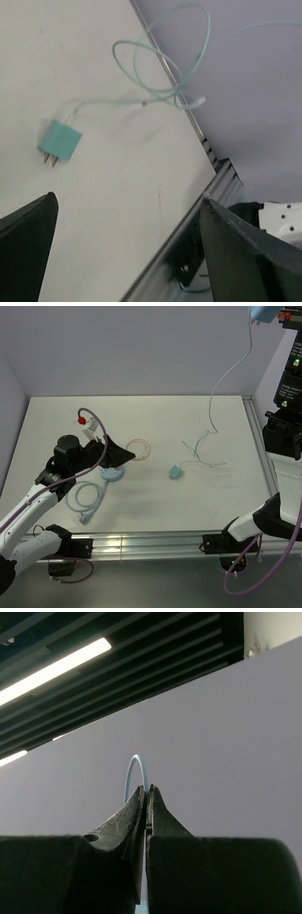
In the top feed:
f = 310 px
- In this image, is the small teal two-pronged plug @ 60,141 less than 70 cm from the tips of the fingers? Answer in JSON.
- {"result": true}
